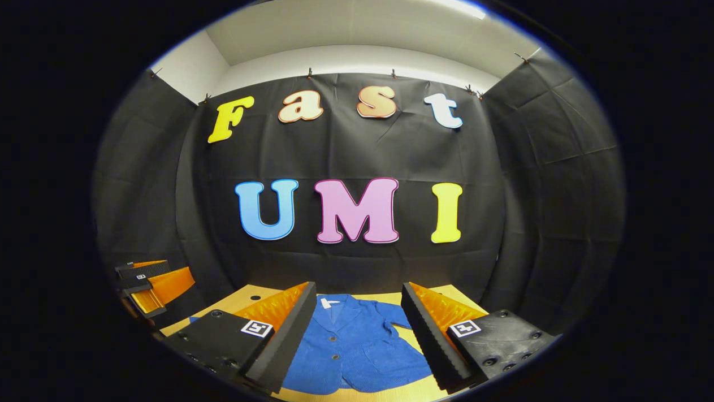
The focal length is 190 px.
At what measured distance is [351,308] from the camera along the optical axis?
641mm

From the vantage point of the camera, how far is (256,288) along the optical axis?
76.0 cm

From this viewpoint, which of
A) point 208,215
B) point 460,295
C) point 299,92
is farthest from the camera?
point 299,92

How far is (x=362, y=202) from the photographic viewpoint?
2.464 ft

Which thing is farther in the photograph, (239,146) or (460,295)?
(239,146)

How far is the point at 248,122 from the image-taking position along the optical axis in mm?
739

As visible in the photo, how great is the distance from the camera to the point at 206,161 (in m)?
0.70

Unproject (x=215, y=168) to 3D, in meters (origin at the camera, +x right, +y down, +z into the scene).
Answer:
(-0.727, -0.199, 0.710)

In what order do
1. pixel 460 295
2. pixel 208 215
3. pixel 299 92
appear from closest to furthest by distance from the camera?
pixel 460 295 < pixel 208 215 < pixel 299 92

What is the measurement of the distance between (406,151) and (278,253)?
2.609 feet

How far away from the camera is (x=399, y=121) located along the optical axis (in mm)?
800

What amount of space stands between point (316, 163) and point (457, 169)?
26.44 inches

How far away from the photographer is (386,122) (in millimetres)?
796

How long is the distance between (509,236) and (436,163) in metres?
0.63

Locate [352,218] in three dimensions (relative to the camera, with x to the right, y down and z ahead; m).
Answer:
(-0.019, 0.083, 0.752)

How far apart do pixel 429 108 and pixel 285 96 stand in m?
0.79

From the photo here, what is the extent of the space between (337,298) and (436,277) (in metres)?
0.50

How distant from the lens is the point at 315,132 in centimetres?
77.6

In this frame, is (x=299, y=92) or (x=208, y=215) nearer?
(x=208, y=215)

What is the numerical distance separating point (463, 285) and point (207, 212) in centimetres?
146.0

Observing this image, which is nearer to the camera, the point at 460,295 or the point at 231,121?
the point at 460,295

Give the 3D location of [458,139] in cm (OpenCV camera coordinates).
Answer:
(53.7, -37.6, 80.5)

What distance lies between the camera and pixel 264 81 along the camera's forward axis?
0.76 metres
